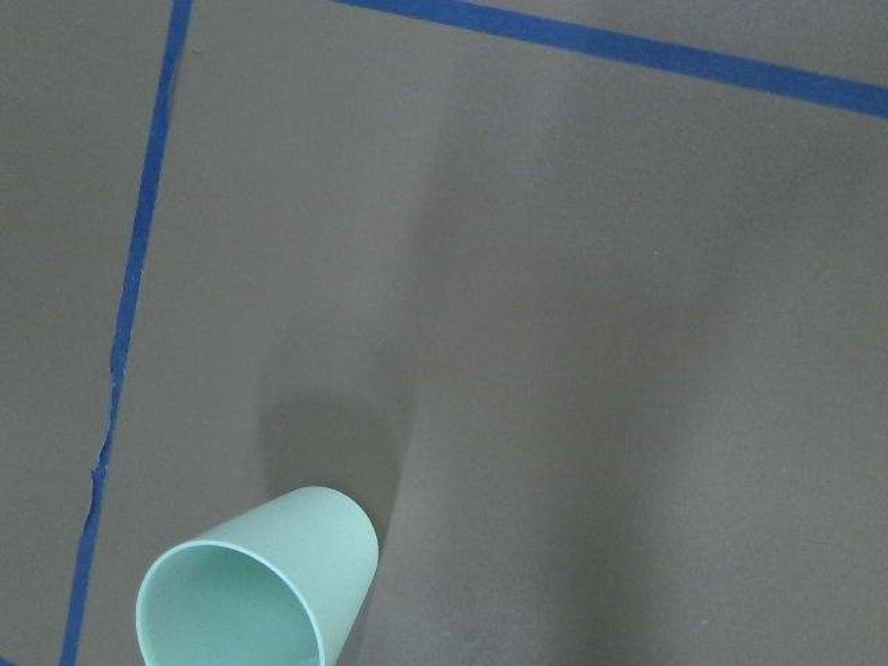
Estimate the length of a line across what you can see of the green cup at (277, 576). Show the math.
Actual size ≈ 9.2 cm
Edges: (146, 576), (372, 576)
Size in pixels = 372 - 146 = 226 px
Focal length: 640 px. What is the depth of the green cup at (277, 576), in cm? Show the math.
Depth = focal length · actual size / size in pixels = 640 · 9.2 / 226 = 26.1 cm
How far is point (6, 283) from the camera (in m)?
0.337
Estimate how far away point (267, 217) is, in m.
0.294
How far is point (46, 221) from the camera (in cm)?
32.5
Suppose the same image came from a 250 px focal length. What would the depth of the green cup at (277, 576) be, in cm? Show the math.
Depth = focal length · actual size / size in pixels = 250 · 9.2 / 226 = 10.2 cm
